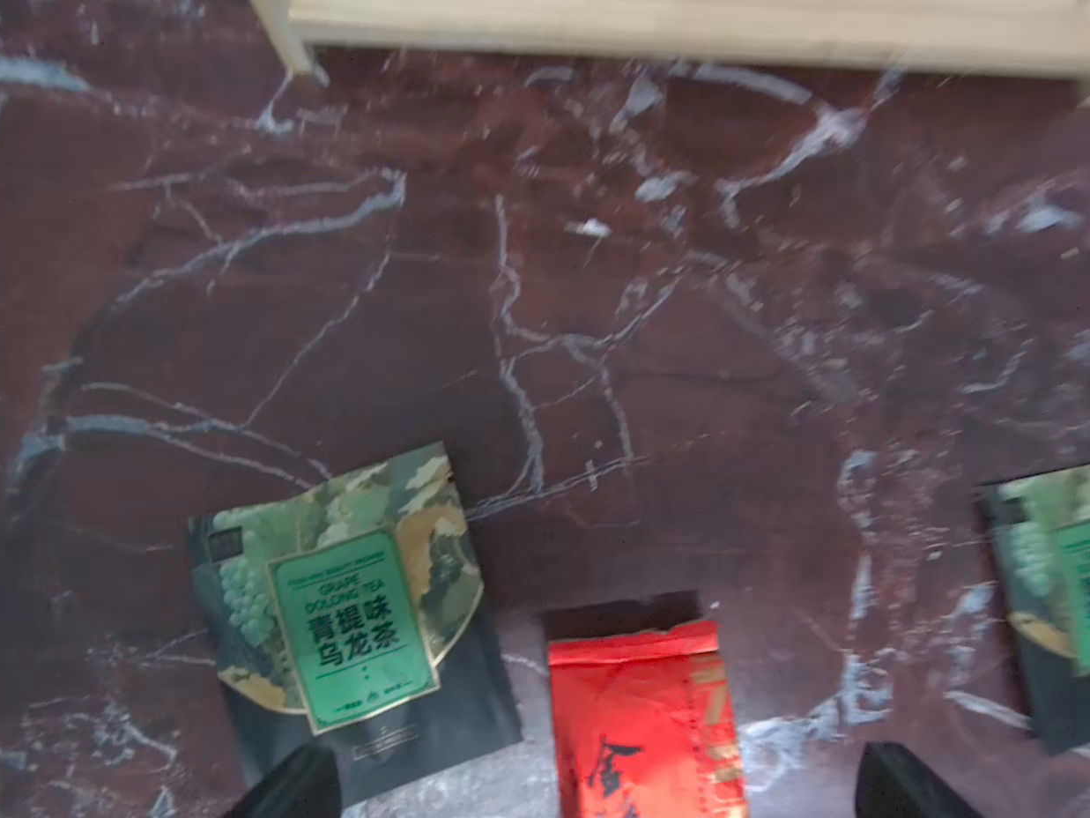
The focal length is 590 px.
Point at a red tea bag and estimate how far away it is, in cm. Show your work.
Location: (647, 739)
Endpoints: (562, 805), (743, 791)
Apparent size = √((743 - 562)² + (805 - 791)²) = 182 px
Actual size ≈ 5.4 cm
Depth = focal length × actual size / apparent size = 590 × 5.4 / 182 = 17.5 cm
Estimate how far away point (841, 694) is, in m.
0.20
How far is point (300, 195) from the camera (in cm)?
19.1
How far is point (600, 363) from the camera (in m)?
0.20
